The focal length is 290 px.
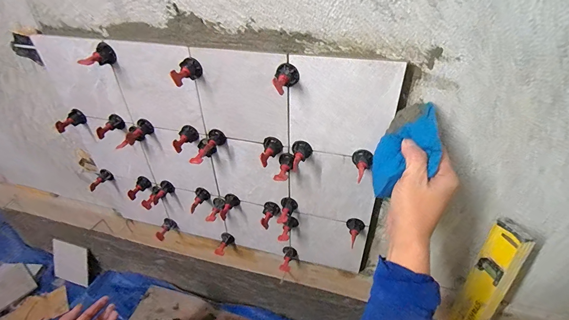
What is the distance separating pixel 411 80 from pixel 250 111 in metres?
0.236

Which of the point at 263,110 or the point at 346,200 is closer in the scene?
the point at 263,110

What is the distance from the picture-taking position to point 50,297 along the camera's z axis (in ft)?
3.286

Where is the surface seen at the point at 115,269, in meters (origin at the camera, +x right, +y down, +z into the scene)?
(-0.590, 0.382, 1.027)

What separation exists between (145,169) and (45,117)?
26.2 centimetres

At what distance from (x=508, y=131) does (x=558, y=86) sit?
7.0 centimetres

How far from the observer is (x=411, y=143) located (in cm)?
37.2

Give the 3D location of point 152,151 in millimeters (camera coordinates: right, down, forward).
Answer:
(-259, -17, 579)

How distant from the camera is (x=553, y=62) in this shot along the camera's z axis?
330 millimetres

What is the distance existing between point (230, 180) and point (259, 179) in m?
0.063

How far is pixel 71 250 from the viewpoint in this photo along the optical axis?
1062mm

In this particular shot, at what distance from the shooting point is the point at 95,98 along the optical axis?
0.538m

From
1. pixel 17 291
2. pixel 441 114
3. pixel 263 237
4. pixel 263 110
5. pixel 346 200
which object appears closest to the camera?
pixel 441 114

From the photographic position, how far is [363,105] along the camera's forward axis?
1.316 feet

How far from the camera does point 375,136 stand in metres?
0.420

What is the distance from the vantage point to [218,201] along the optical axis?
61.4 centimetres

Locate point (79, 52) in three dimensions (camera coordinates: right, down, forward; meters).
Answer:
(-0.326, -0.172, 0.470)

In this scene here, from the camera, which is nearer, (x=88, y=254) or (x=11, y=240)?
(x=88, y=254)

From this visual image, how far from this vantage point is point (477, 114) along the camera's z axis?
38.6 centimetres

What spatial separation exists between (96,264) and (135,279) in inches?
6.25

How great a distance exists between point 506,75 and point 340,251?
40.6cm

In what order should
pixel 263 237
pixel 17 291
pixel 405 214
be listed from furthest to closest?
pixel 17 291, pixel 263 237, pixel 405 214

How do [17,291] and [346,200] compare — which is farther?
[17,291]
